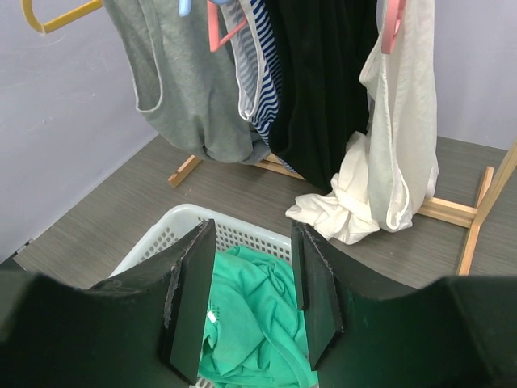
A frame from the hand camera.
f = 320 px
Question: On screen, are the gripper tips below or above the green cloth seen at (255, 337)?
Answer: Above.

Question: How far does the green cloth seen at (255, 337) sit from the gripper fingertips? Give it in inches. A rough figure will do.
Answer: 12in.

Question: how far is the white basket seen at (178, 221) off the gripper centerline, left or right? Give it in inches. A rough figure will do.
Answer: Left by 5in.

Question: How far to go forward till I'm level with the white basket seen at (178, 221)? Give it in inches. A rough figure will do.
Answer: 9in.

